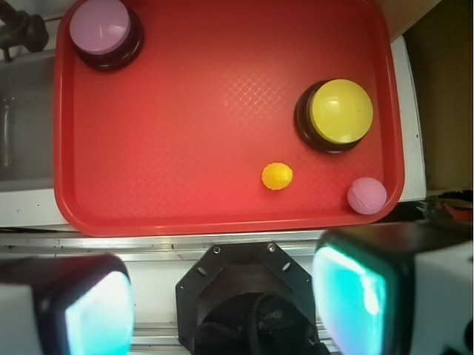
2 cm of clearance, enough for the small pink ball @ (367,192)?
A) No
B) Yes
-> A
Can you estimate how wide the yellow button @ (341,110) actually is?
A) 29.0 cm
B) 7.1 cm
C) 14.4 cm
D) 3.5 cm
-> B
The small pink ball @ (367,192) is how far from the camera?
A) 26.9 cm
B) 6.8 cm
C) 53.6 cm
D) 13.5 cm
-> A
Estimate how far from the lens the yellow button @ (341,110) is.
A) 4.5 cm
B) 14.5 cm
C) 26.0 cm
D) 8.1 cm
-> C
